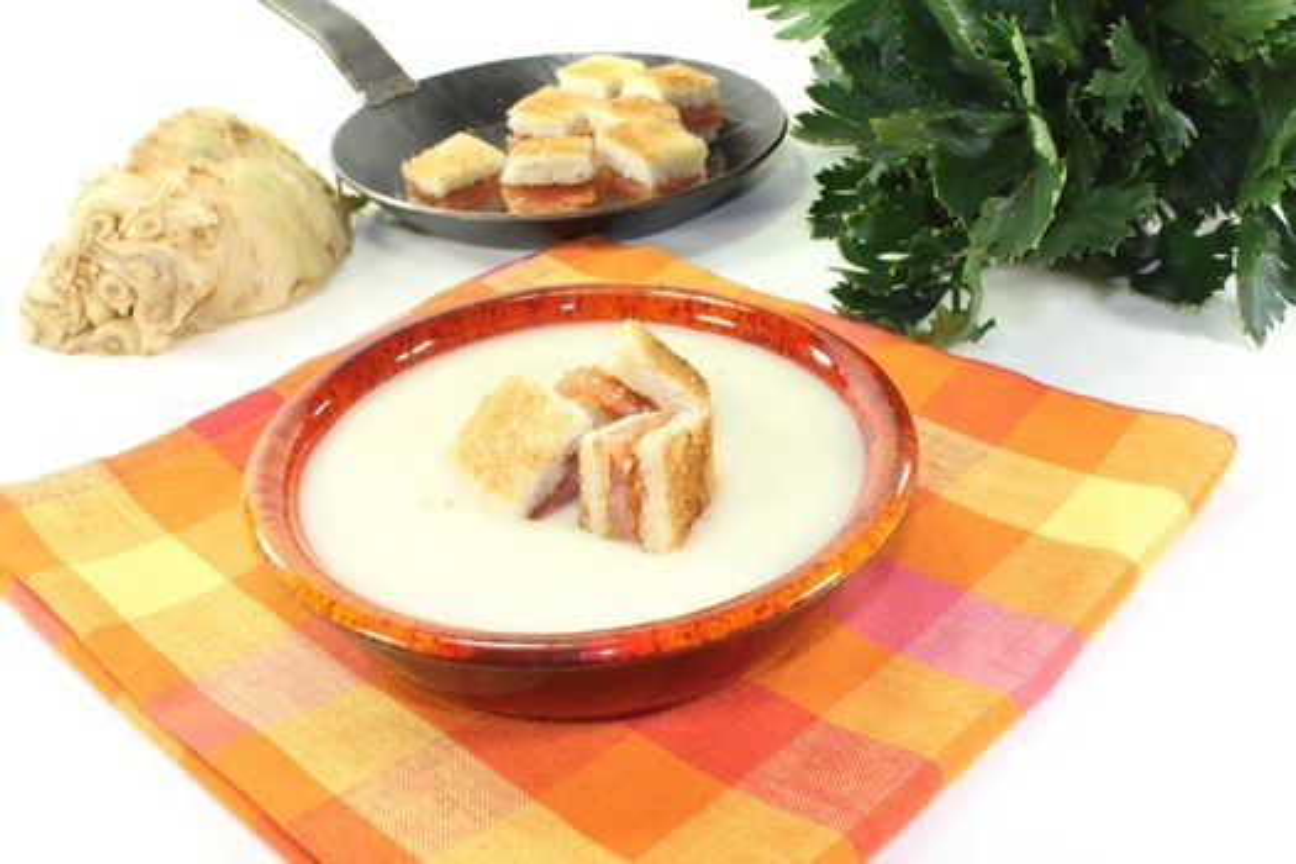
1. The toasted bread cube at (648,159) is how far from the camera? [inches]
Approximately 33.9 inches.
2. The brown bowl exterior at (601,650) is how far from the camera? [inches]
Approximately 21.1 inches.
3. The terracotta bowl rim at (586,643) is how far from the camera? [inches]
Approximately 21.1 inches.
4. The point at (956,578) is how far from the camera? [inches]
Approximately 24.7 inches.
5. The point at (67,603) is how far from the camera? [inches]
Approximately 24.8 inches.
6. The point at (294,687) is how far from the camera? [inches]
Approximately 23.5 inches.
